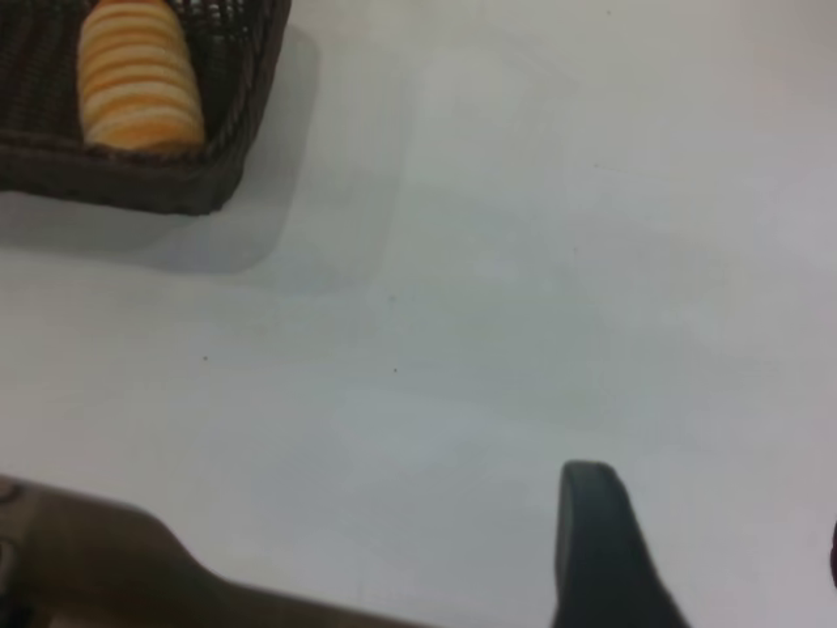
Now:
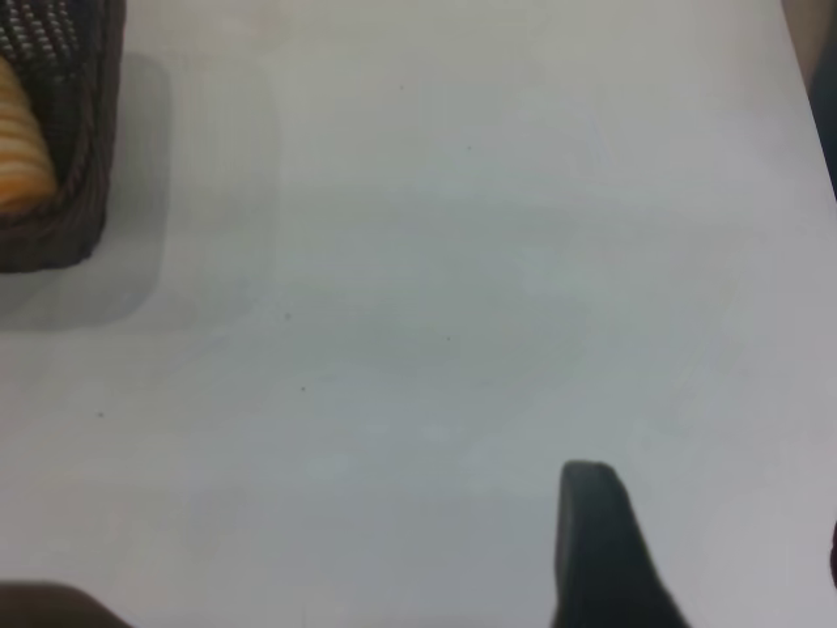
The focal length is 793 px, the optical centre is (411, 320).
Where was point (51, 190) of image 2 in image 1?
[201, 140]
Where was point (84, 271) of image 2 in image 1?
[212, 222]
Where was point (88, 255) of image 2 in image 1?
[218, 209]
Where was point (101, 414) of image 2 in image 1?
[206, 358]
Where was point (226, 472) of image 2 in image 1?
[312, 437]
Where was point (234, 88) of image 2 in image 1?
[380, 73]
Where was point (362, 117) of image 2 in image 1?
[498, 119]
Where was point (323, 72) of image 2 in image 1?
[467, 70]
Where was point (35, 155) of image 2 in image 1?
[191, 105]
